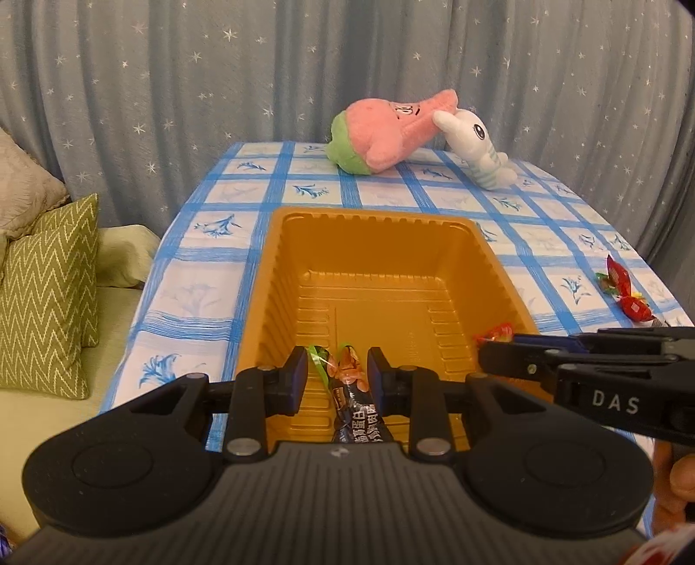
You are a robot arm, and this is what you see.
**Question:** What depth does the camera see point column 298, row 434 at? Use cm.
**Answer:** 21.0 cm

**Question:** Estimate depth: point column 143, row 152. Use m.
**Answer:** 0.680 m

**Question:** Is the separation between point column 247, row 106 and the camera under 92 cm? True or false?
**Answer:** True

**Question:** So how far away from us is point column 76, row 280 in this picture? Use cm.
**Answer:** 53.9 cm

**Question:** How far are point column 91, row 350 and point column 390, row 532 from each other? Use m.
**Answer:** 0.825 m

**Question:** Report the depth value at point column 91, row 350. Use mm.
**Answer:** 591 mm

